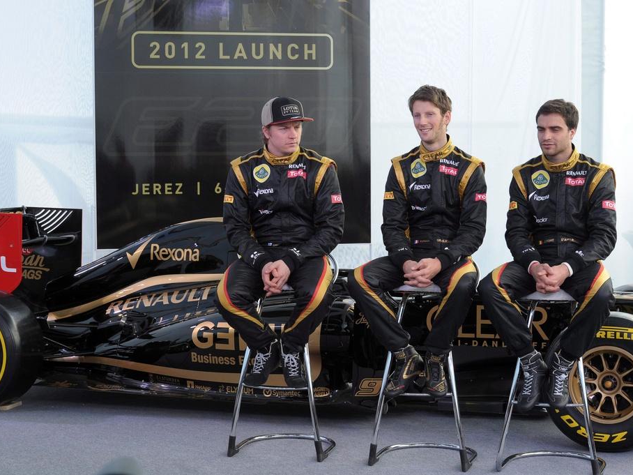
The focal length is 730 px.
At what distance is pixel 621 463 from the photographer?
2622 mm

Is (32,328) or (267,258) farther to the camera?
(32,328)

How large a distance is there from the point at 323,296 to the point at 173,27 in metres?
2.76

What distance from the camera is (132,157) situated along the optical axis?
15.8ft

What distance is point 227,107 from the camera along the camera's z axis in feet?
15.8

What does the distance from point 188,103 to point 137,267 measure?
1.58 metres

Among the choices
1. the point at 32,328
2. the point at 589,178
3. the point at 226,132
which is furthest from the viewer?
the point at 226,132

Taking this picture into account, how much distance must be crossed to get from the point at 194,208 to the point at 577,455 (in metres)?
3.02

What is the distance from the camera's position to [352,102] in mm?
4798

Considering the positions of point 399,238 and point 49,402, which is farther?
point 49,402

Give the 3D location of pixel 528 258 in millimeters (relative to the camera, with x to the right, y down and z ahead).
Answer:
(800, 79, 2763)

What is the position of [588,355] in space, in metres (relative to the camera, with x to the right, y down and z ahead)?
(1.05, 0.46, 2.82)

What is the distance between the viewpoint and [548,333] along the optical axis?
118 inches

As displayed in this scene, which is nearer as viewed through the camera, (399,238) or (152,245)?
(399,238)

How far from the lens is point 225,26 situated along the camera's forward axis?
15.6 feet

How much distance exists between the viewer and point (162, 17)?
4.77 m

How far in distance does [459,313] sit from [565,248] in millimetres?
531

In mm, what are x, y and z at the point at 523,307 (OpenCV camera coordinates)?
(850, 290, 3007)

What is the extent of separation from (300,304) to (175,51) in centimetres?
265

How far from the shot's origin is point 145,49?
4777 millimetres

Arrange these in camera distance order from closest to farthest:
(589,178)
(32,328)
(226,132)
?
(589,178), (32,328), (226,132)

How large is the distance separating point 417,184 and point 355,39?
2117 millimetres

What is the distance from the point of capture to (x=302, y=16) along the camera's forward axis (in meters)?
4.75
